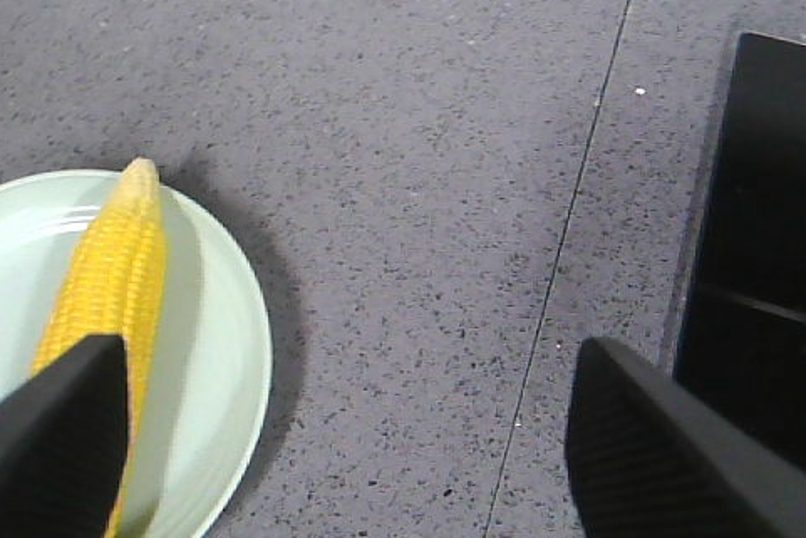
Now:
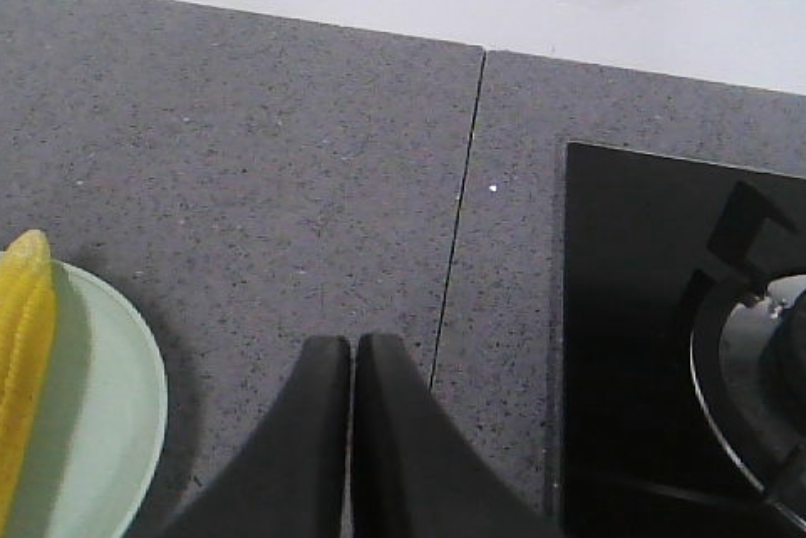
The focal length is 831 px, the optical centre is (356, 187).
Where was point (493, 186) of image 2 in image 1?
[640, 90]
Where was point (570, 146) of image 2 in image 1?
[744, 37]
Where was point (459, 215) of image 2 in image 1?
[595, 128]
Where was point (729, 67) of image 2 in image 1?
out of view
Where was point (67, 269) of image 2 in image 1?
[177, 198]
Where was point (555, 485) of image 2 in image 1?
hidden
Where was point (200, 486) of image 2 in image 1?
[302, 429]
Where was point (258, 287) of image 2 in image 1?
[367, 210]
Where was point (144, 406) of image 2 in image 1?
[251, 356]
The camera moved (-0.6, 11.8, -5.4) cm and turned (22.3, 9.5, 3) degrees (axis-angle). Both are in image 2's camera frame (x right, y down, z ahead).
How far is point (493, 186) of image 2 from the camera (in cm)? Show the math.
Match in image 1: (640, 90)
Lens distortion: small
Without the rotation = (640, 90) rotated by (-22.3, -9.5, -3) degrees = (500, 406)
Parallax in y = 406 - 186 = 220 px
Pixels from centre = 406 - 187 = 219 px
Depth = (focal length * move down - pixels from centre * move ahead) / parallax = (831 * 11.8 - 219 * (-5.4)) / 220 = (9805.8 - (-1182.6)) / 220 = 10988.4 / 220 = 49.9 cm
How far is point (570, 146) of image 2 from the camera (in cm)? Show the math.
Match in image 1: (744, 37)
Lens distortion: small
Without the rotation = (744, 37) rotated by (-22.3, -9.5, -3) degrees = (587, 349)
Parallax in y = 349 - 146 = 203 px
Pixels from centre = 349 - 187 = 162 px
Depth = (focal length * move down - pixels from centre * move ahead) / parallax = (831 * 11.8 - 162 * (-5.4)) / 203 = (9805.8 - (-874.8)) / 203 = 10680.6 / 203 = 52.6 cm
